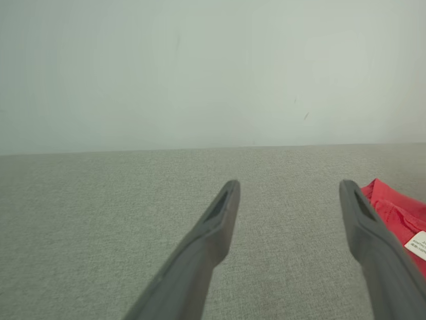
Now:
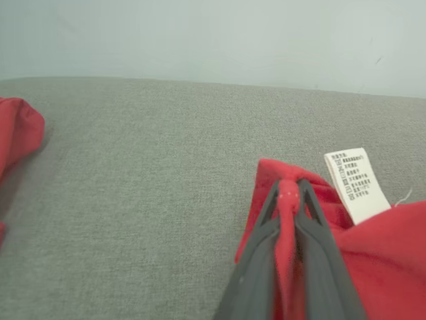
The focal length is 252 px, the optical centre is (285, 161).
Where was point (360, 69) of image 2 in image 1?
[291, 123]
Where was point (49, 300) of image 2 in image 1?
out of view
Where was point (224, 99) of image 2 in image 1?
[141, 165]
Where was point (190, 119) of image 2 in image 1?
[97, 189]
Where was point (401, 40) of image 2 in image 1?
[322, 96]
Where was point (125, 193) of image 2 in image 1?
[7, 272]
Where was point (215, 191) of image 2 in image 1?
[103, 260]
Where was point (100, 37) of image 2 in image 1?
[30, 117]
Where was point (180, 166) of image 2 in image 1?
[72, 238]
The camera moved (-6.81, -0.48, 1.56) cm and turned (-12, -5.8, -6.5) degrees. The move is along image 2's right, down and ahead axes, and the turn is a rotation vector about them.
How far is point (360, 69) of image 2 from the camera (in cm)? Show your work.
In image 1: (291, 123)
Lens distortion: small
With the camera's turn undone = (291, 123) rotated by (12, 5.8, 6.5) degrees = (325, 68)
Parallax in x = 325 - 360 = -35 px
Pixels from centre = 325 - 285 = 40 px
Depth = (focal length * move right - pixels from centre * move ahead) / parallax = (252 * (-6.81) - 40 * 1.56) / (-35) = (-1716.12 - 62.4) / (-35) = -1778.52 / (-35) = 50.8 cm
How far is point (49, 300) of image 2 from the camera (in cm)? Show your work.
In image 1: out of view, so can't triangulate
Depth: about 12.9 cm
